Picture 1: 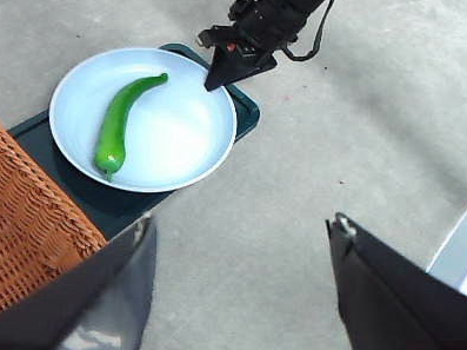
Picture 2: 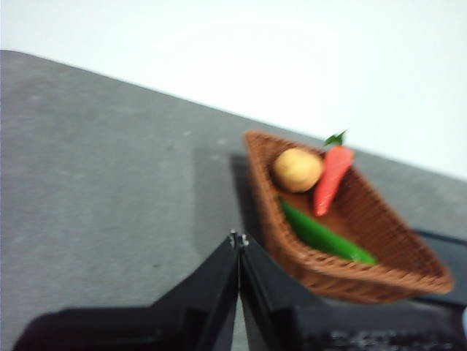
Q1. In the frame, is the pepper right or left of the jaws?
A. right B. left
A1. A

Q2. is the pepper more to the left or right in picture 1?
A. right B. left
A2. B

